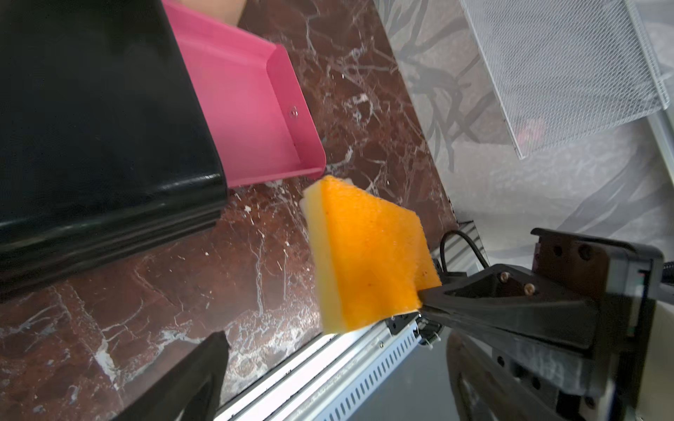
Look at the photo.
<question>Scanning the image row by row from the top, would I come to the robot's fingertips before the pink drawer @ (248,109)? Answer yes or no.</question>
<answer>No</answer>
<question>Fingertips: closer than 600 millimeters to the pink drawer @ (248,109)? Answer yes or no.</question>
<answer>Yes</answer>
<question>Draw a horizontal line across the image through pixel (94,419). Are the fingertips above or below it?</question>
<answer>Above</answer>
